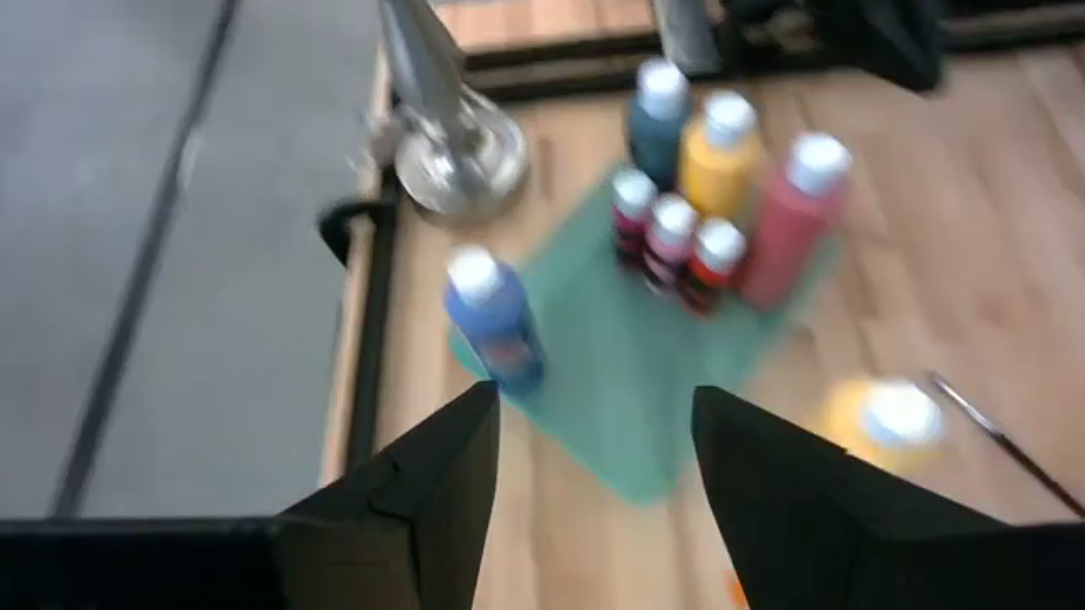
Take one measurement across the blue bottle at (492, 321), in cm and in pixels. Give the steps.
Real size: about 4.4 cm
Edges: (461, 333), (528, 308)
Apparent size = sqrt((528 - 461)^2 + (333 - 308)^2) = 72 px
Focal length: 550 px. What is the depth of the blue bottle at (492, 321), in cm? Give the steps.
Distance = focal length * real size / apparent size = 550 * 4.4 / 72 = 33.6 cm
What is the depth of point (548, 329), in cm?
47.5
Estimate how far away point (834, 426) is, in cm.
28.7
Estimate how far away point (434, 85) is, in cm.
42.8
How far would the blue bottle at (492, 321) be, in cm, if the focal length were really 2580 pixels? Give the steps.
Distance = focal length * real size / apparent size = 2580 * 4.4 / 72 = 157.7 cm
